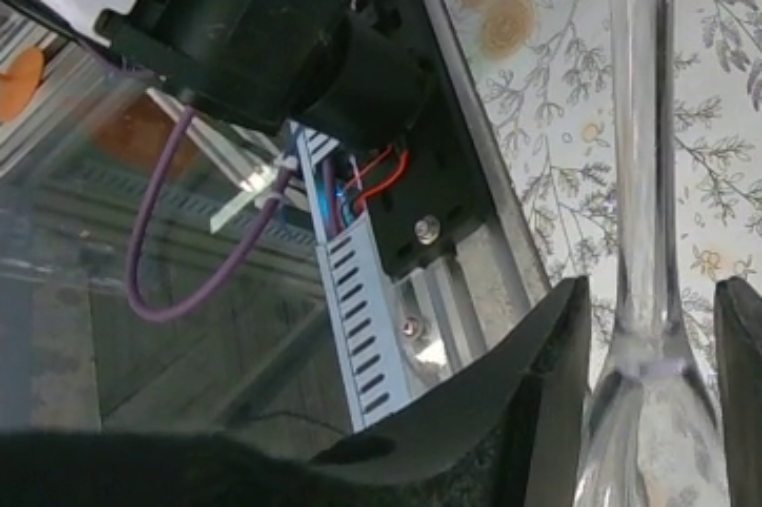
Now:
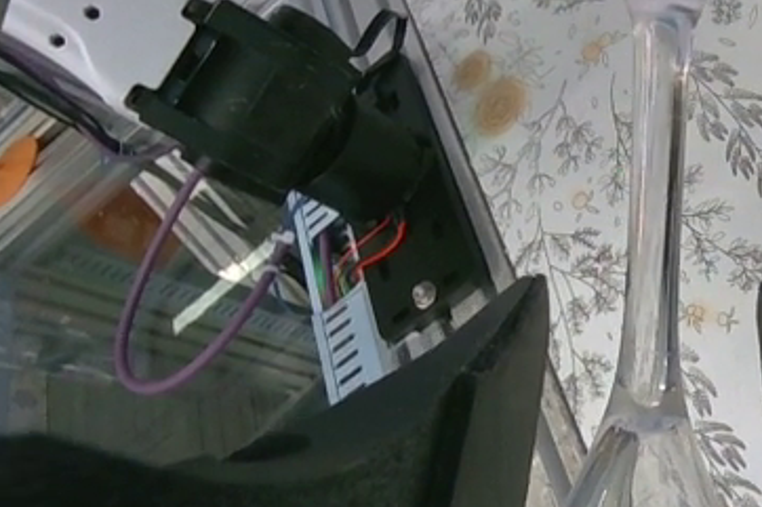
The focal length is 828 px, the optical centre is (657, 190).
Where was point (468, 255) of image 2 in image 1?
[472, 189]
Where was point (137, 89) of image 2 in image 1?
[107, 14]
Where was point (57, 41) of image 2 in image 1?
out of view
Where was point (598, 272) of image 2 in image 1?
[609, 211]
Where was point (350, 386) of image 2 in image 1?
[357, 321]
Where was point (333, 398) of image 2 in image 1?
[340, 335]
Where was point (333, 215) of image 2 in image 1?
[334, 142]
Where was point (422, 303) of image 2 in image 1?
[425, 239]
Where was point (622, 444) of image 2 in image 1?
moved
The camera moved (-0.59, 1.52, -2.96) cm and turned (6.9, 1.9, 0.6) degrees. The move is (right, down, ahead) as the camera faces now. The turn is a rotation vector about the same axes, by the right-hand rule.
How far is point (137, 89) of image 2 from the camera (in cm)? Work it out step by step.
Same point in image 1: (107, 14)
Lens distortion: too large to triangulate
Depth ≈ 35.5 cm
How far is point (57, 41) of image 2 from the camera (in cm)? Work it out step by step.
Same point in image 1: out of view, so can't triangulate
Depth ≈ 34.9 cm
